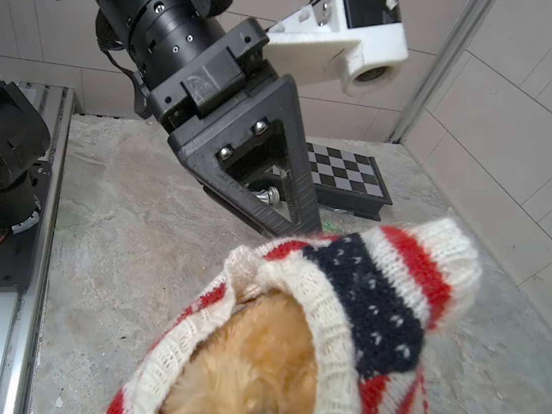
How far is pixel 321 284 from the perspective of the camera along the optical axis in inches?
4.60

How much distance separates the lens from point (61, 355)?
0.302 metres

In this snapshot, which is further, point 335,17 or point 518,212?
point 518,212

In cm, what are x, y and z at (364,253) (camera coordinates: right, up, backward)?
(3.0, -1.6, -12.5)

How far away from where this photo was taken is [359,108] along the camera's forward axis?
0.837 meters

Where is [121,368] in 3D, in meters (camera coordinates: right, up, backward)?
(-0.158, -0.154, -0.314)

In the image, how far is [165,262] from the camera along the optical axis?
16.48 inches

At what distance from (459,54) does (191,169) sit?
78.5cm

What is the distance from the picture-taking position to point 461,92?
77.7cm

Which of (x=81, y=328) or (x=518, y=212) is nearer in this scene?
(x=81, y=328)

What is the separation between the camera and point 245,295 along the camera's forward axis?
0.120 meters

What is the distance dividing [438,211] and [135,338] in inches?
23.67

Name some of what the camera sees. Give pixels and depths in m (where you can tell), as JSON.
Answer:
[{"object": "striped sweater", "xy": [365, 311], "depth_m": 0.112}, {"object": "teddy bear", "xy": [261, 358]}]

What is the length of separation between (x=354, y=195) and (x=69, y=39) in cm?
54.4

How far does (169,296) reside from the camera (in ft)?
1.271

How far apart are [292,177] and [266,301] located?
0.082 m

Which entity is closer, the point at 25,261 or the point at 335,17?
the point at 335,17

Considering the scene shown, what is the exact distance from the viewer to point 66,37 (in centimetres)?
55.6
